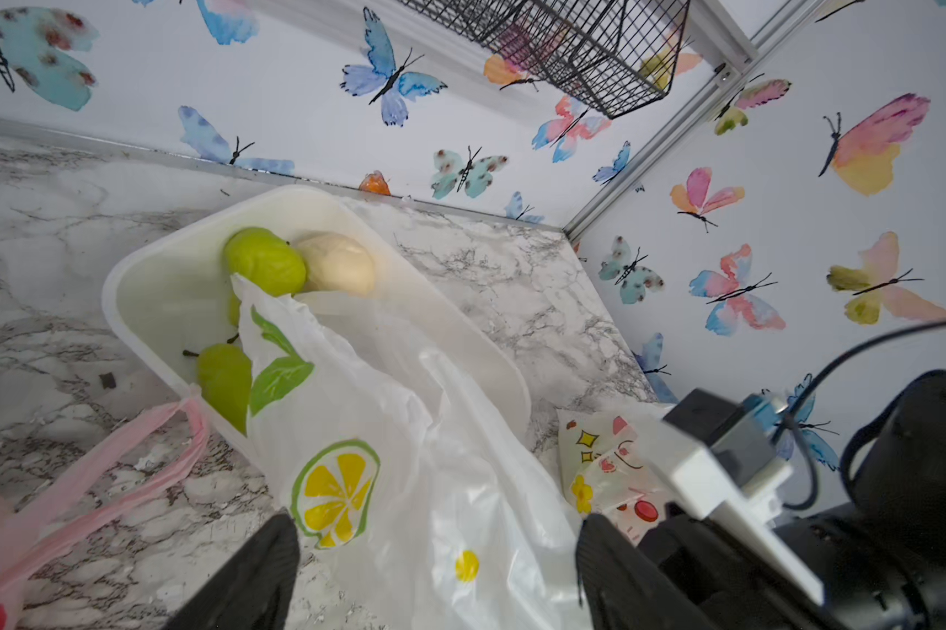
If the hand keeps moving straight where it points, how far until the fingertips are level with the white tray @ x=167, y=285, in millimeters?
Around 247 millimeters to go.

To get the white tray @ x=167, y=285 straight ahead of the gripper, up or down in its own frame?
The gripper should go down.

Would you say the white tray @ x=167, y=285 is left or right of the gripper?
I'd say left.

